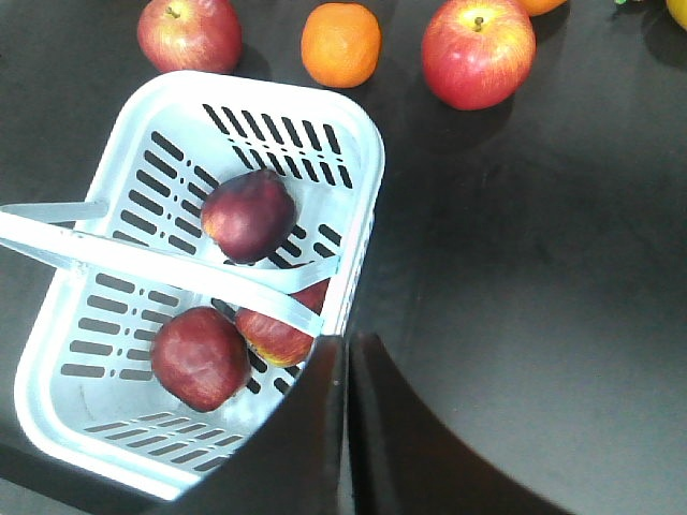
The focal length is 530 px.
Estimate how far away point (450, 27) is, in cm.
44.9
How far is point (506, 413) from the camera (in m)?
0.428
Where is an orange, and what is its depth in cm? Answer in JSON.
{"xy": [340, 44], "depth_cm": 48.6}
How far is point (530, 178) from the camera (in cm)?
48.8
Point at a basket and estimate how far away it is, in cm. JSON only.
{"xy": [130, 452], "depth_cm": 34.9}
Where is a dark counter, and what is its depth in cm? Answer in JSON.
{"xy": [537, 323], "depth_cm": 44.6}
